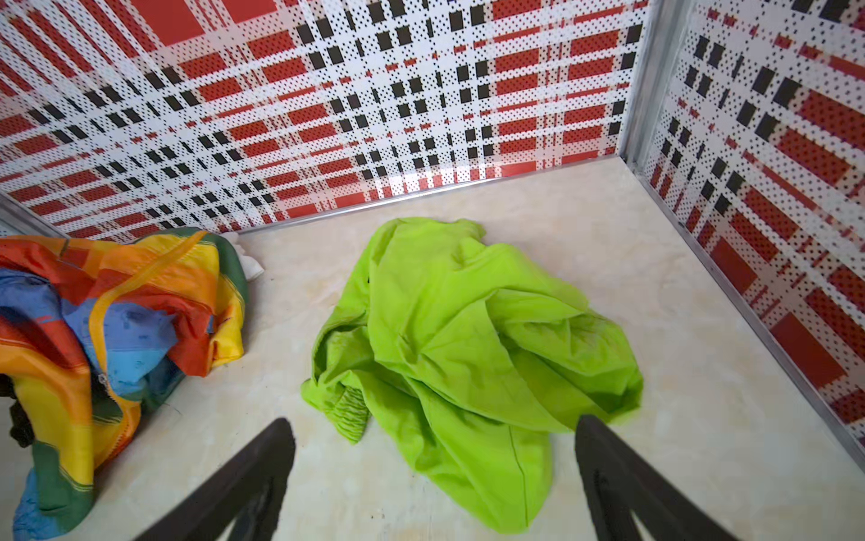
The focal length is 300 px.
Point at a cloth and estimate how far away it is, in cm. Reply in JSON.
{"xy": [461, 346], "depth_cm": 28.3}
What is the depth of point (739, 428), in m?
0.27
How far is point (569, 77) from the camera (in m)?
0.49
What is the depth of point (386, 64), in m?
0.48
